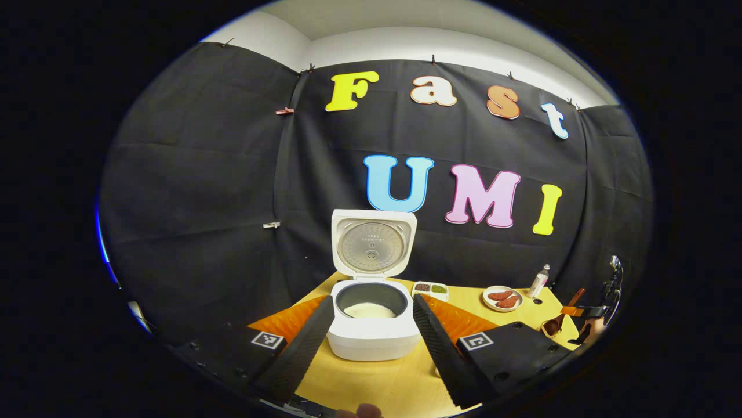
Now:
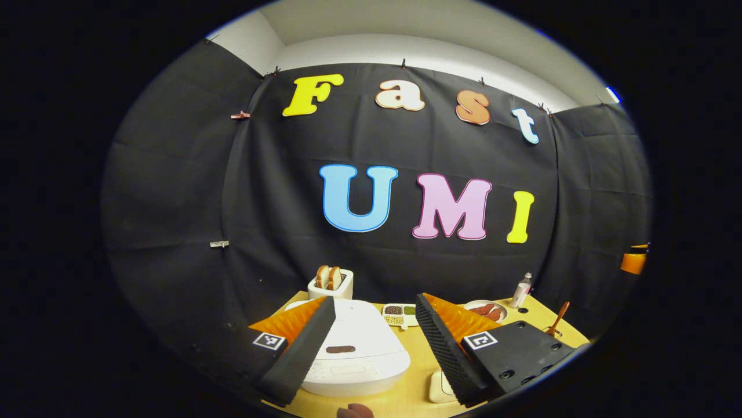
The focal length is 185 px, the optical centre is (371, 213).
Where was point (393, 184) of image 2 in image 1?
[429, 173]
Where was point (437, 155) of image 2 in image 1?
[470, 147]
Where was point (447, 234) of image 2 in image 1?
[477, 221]
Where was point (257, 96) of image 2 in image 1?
[297, 93]
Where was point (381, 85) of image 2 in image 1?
[415, 81]
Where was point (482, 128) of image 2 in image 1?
[512, 122]
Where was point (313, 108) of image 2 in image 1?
[353, 104]
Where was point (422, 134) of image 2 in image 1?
[455, 128]
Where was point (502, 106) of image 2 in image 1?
[531, 101]
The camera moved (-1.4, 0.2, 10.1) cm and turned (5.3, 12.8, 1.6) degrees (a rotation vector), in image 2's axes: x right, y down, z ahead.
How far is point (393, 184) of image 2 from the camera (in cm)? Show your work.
In image 1: (429, 173)
Lens distortion: too large to triangulate
Depth ≈ 75.2 cm
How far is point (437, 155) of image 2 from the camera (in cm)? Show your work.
In image 1: (470, 147)
Lens distortion: too large to triangulate
Depth ≈ 73.6 cm
